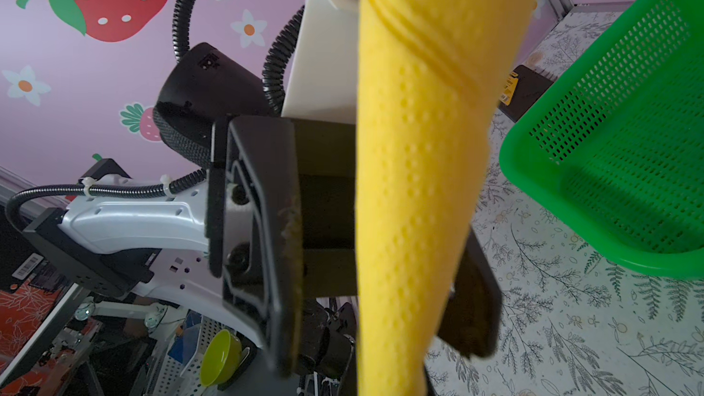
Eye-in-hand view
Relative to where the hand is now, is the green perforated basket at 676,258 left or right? right
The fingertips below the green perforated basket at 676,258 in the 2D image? yes
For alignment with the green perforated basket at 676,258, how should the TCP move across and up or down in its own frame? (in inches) right 8.7 / down 3.1
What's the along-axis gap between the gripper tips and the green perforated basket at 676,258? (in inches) 4.8
